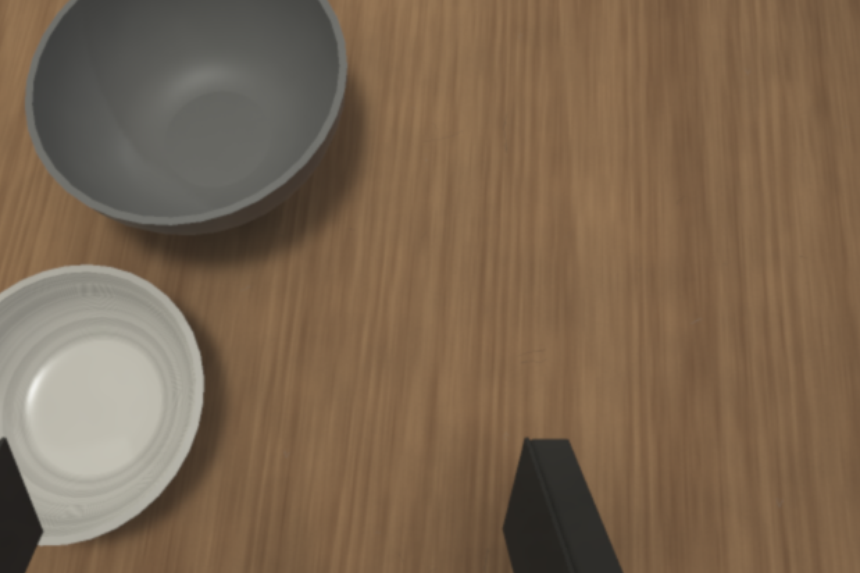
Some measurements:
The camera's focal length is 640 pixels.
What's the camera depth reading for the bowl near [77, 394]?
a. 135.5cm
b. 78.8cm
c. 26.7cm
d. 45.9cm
c
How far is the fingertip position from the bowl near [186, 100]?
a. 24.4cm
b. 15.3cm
a
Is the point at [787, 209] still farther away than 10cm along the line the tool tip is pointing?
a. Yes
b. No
a
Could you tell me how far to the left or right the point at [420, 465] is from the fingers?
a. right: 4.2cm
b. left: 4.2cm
a
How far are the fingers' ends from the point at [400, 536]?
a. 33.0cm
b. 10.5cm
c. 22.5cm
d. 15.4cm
d
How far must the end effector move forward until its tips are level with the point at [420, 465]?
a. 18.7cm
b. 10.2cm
b
